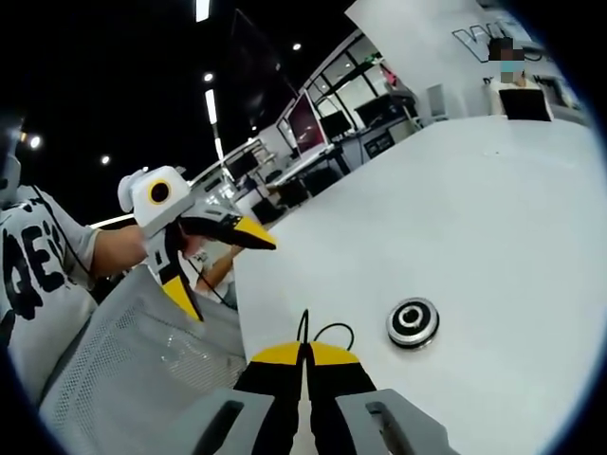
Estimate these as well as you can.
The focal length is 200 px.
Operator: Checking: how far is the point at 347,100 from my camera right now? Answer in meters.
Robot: 3.122 meters
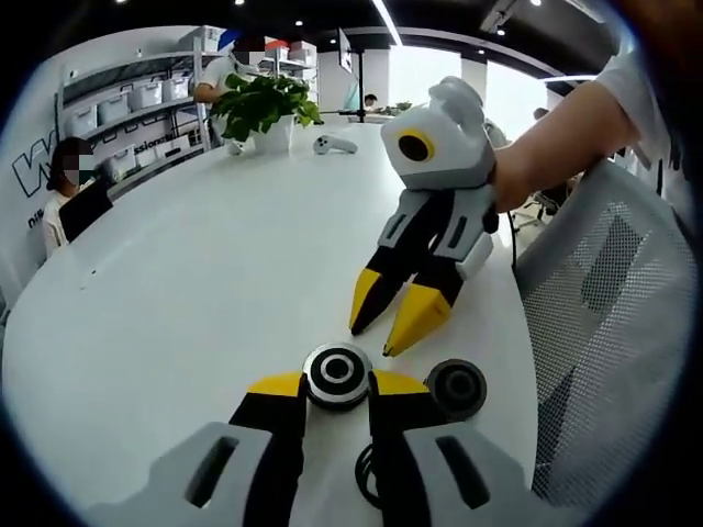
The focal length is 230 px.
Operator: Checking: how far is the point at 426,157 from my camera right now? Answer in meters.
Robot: 0.145 meters
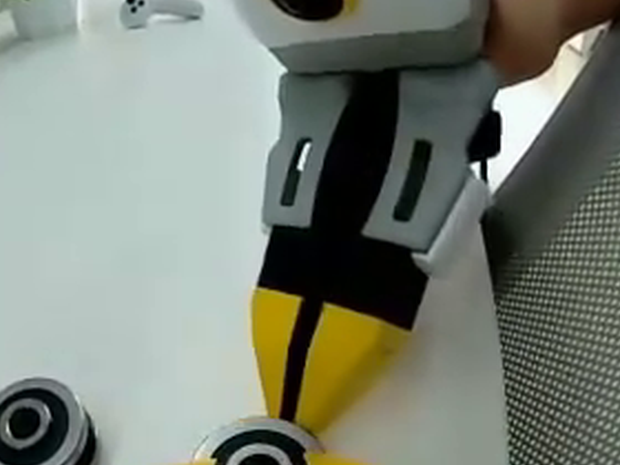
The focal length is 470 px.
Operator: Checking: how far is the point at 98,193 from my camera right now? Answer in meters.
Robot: 0.265 meters
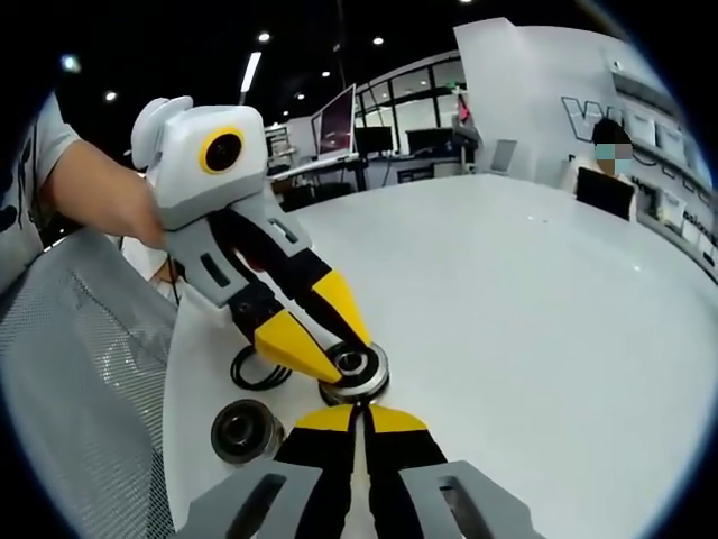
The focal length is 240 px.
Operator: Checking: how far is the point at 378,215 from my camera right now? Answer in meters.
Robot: 0.448 meters
